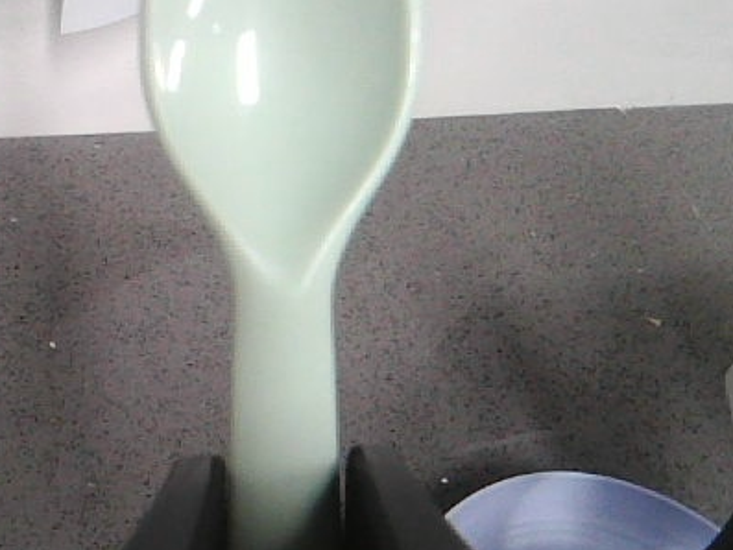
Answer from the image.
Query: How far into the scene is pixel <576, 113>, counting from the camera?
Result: 0.678 metres
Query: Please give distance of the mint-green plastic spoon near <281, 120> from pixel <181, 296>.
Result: 0.375 metres
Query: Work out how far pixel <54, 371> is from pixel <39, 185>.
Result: 0.123 metres
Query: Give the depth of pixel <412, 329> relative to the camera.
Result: 0.519 metres
